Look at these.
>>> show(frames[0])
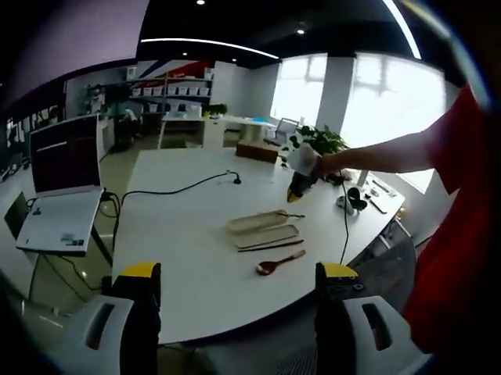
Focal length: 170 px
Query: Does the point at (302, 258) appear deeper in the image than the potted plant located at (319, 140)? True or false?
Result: False
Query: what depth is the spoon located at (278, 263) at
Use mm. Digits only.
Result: 428
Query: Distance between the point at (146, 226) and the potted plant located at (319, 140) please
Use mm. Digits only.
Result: 1142
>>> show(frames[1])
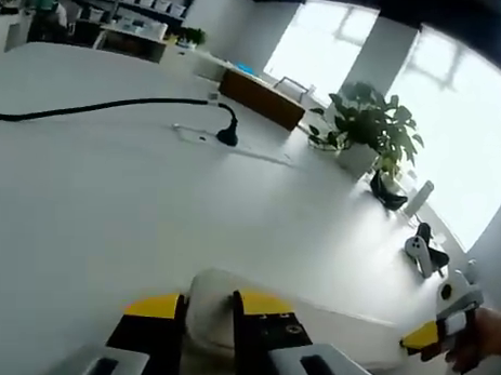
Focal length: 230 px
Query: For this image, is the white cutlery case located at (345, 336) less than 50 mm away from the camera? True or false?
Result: False
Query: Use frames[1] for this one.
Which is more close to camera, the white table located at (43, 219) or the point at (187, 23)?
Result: white table located at (43, 219)
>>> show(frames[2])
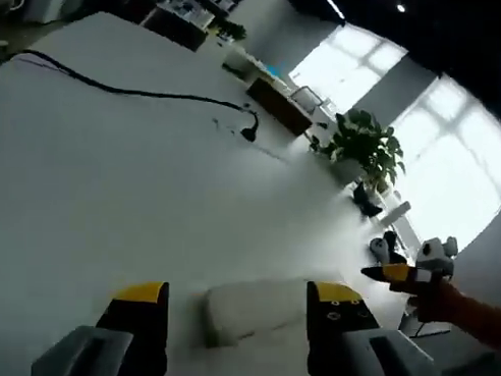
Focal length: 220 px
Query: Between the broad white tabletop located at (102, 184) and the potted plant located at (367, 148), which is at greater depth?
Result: potted plant
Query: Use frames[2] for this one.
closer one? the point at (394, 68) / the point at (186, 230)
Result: point at (186, 230)
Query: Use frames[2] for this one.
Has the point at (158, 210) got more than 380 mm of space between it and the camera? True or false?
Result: False
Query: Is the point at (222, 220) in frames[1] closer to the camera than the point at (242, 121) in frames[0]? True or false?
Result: True
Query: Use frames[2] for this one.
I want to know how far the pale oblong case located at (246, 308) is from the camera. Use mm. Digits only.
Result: 205
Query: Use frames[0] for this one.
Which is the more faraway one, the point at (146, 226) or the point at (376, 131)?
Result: point at (376, 131)
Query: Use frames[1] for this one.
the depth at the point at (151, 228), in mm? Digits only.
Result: 166
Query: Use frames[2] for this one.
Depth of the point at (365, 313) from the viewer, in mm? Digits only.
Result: 73
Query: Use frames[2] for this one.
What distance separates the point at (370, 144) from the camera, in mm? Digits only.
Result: 848
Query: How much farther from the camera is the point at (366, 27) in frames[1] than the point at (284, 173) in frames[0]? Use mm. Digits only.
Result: 1361
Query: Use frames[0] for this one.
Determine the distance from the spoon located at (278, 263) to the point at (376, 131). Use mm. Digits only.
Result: 2676
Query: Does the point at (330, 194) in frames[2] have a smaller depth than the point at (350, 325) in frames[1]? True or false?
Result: False
